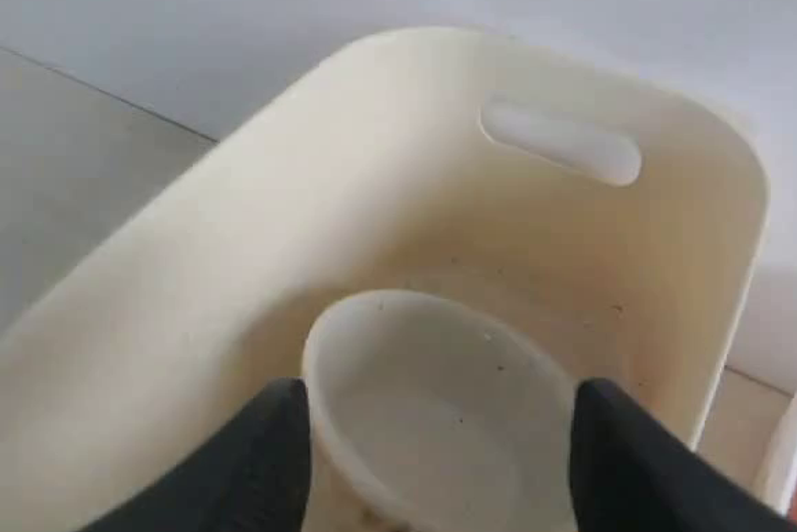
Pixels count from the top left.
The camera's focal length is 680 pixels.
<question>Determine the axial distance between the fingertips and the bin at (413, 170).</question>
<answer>22.6 cm.</answer>
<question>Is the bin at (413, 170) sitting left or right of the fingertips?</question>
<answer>Left.</answer>
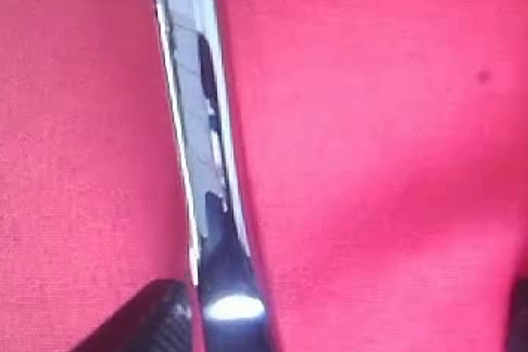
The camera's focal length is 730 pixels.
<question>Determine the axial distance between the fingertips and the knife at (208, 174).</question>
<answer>0.9 cm.</answer>
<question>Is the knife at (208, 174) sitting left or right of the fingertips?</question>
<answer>Left.</answer>
